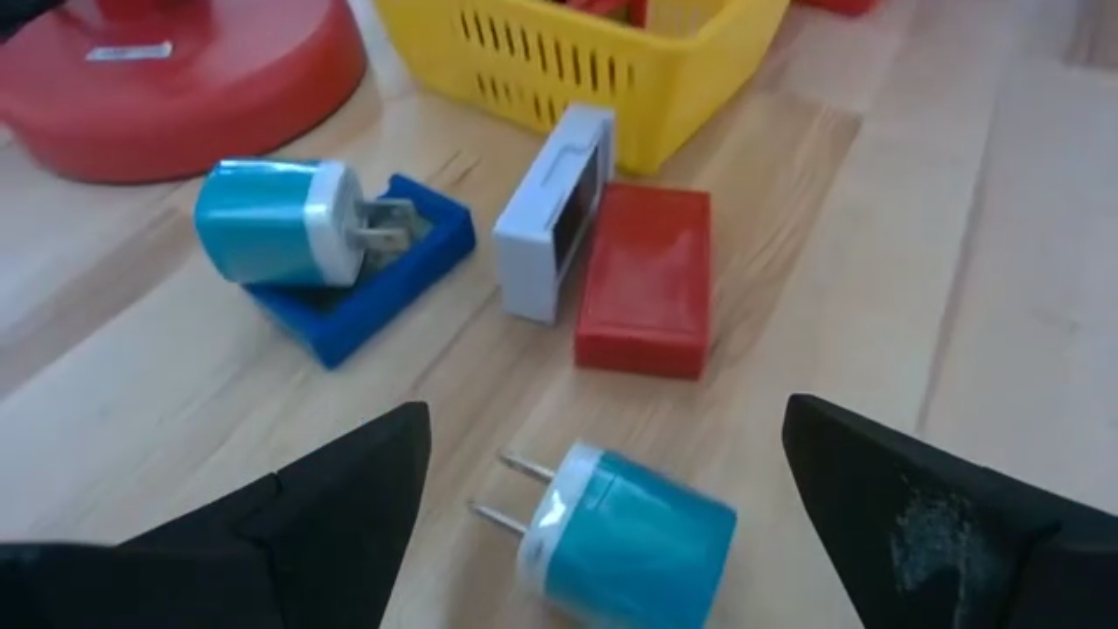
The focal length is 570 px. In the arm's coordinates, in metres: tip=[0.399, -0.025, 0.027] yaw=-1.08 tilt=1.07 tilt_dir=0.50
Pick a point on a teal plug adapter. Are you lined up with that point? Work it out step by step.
Teal plug adapter: pixel (631, 521)
Going straight down, the gripper lands at: (613, 436)
Gap right in the image ≈ 0.002 m
Gap up in the image ≈ -0.018 m
Image right, in the arm's axes = (cos(yaw), sin(yaw)) = (cos(-1.08), sin(-1.08)) = (0.471, -0.882)
Image up, in the arm's axes = (-sin(yaw), cos(yaw)) = (0.882, 0.471)
Move = gap right · image right + gap up · image up = 0.002 · (0.471, -0.882) + (-0.018) · (0.882, 0.471) = (-0.015, -0.010) m
Target = tip + move = (0.399, -0.025) + (-0.015, -0.010) = (0.384, -0.035) m
Length of the move = √((-0.015)² + (-0.010)²) = 0.018 m
Lined up (within 0.02 m)? 0.018 < 0.02, so yes
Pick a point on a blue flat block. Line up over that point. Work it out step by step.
Blue flat block: pixel (378, 278)
Going straight down, the gripper lands at: (613, 436)
Gap right in the image ≈ -0.064 m
Gap up in the image ≈ 0.057 m
Image right, in the arm's axes = (cos(yaw), sin(yaw)) = (cos(-1.08), sin(-1.08)) = (0.471, -0.882)
Image up, in the arm's axes = (-sin(yaw), cos(yaw)) = (0.882, 0.471)
Move = gap right · image right + gap up · image up = -0.064 · (0.471, -0.882) + 0.057 · (0.882, 0.471) = (0.020, 0.083) m
Target = tip + move = (0.399, -0.025) + (0.020, 0.083) = (0.419, 0.058) m
Length of the move = √(0.020² + 0.083²) = 0.085 m
Lined up before moving (within 0.02 m)? 0.085 ≥ 0.02, so no
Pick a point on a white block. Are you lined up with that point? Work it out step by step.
White block: pixel (558, 214)
Going straight down, the gripper lands at: (613, 436)
Gap right in the image ≈ -0.012 m
Gap up in the image ≈ 0.062 m
Image right, in the arm's axes = (cos(yaw), sin(yaw)) = (cos(-1.08), sin(-1.08)) = (0.471, -0.882)
Image up, in the arm's axes = (-sin(yaw), cos(yaw)) = (0.882, 0.471)
Move = gap right · image right + gap up · image up = -0.012 · (0.471, -0.882) + 0.062 · (0.882, 0.471) = (0.049, 0.040) m
Target = tip + move = (0.399, -0.025) + (0.049, 0.040) = (0.448, 0.015) m
Length of the move = √(0.049² + 0.040²) = 0.063 m
Lined up (within 0.02 m)? 0.063 ≥ 0.02, so no
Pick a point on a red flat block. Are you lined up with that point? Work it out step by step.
Red flat block: pixel (647, 278)
Going straight down, the gripper lands at: (613, 436)
Gap right in the image ≈ 0.013 m
Gap up in the image ≈ 0.053 m
Image right, in the arm's axes = (cos(yaw), sin(yaw)) = (cos(-1.08), sin(-1.08)) = (0.471, -0.882)
Image up, in the arm's axes = (-sin(yaw), cos(yaw)) = (0.882, 0.471)
Move = gap right · image right + gap up · image up = 0.013 · (0.471, -0.882) + 0.053 · (0.882, 0.471) = (0.053, 0.013) m
Target = tip + move = (0.399, -0.025) + (0.053, 0.013) = (0.452, -0.012) m
Length of the move = √(0.053² + 0.013²) = 0.055 m
Lined up (within 0.02 m)? 0.055 ≥ 0.02, so no
